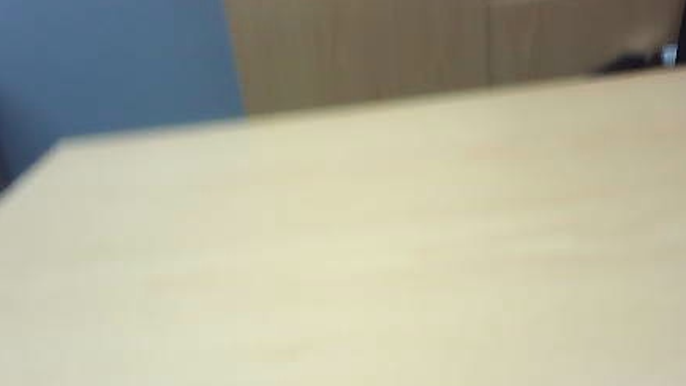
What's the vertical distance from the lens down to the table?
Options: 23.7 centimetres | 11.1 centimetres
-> 23.7 centimetres
